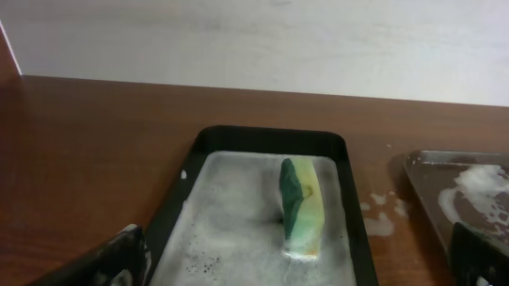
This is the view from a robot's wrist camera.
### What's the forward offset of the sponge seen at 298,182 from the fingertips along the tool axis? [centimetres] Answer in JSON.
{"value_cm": 18.5}

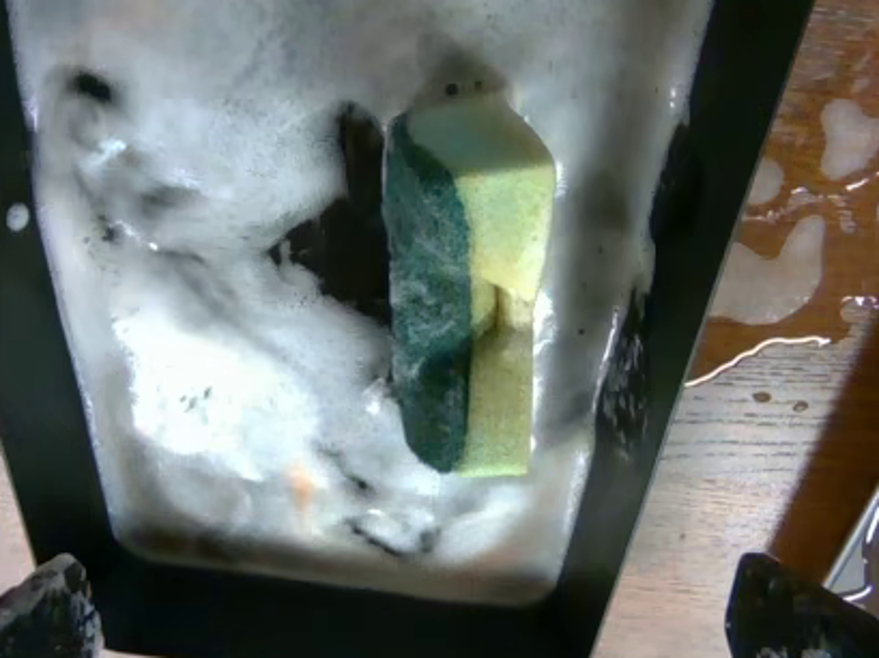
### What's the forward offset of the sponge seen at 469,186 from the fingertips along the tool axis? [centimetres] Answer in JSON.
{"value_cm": 7.3}

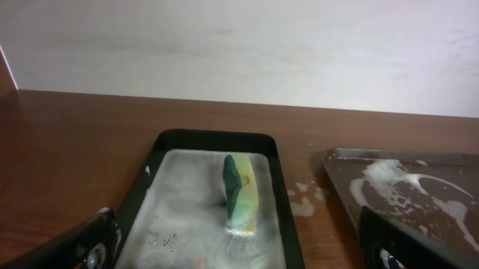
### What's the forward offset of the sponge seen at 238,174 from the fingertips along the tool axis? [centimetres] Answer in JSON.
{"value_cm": 18.5}

